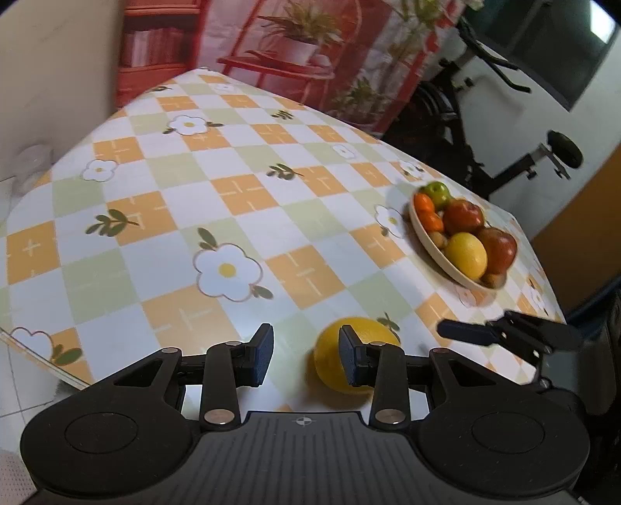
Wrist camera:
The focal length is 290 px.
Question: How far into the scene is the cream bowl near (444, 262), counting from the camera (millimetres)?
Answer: 315

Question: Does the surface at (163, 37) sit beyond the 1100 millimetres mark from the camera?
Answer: Nope.

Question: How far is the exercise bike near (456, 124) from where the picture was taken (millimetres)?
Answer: 1150

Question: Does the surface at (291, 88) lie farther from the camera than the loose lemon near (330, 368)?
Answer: Yep.

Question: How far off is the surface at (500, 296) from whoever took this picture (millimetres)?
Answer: 369

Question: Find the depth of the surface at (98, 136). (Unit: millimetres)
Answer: 260

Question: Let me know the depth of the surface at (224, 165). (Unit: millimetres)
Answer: 305

